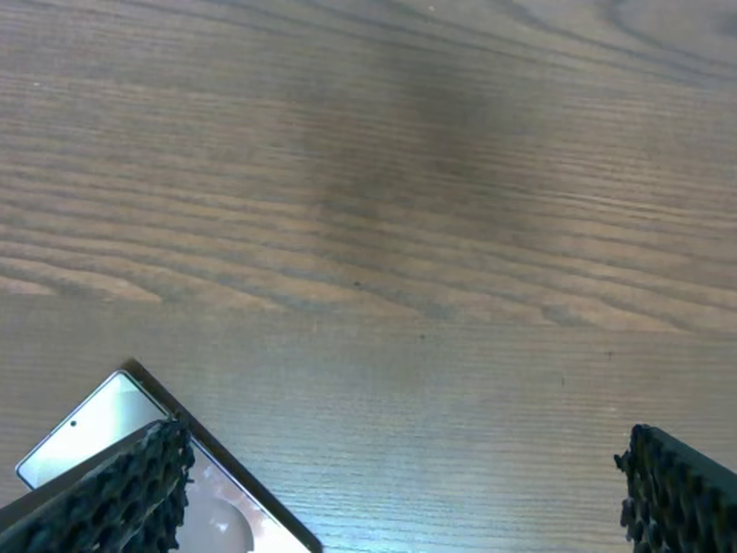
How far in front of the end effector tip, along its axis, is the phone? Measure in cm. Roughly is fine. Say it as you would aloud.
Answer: twelve centimetres
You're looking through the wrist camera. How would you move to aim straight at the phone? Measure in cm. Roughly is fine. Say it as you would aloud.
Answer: ten centimetres to the left / seventeen centimetres down
